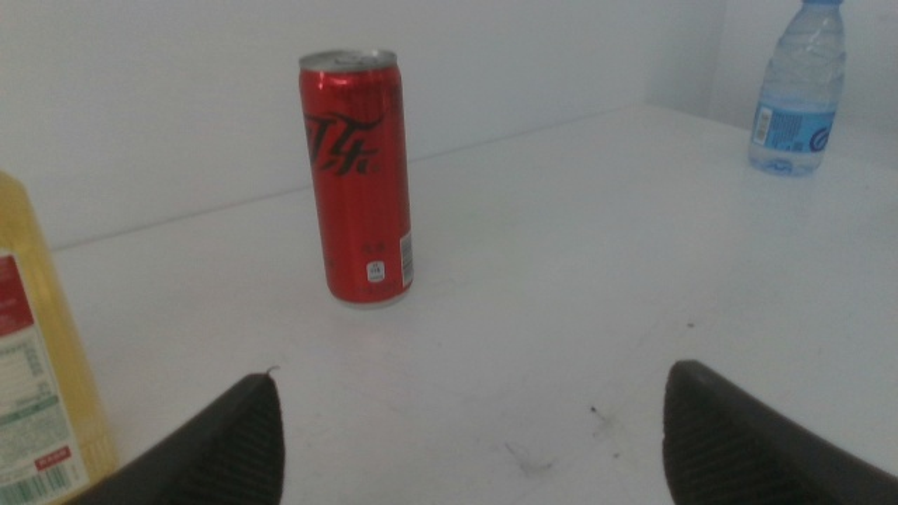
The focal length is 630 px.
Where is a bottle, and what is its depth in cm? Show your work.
Location: (806, 68)
Endpoints: (764, 75), (839, 95)
Size in the image = sqrt((839 - 764)**2 + (95 - 75)**2) = 78 px
True size ~ 6.5 cm
Distance from the camera = focal length * true size / size in the image = 630 * 6.5 / 78 = 52.5 cm
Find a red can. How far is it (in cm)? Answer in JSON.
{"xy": [351, 83], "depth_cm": 32.9}
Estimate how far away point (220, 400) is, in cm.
10.3
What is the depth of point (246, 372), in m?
0.355
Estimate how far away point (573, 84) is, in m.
0.702
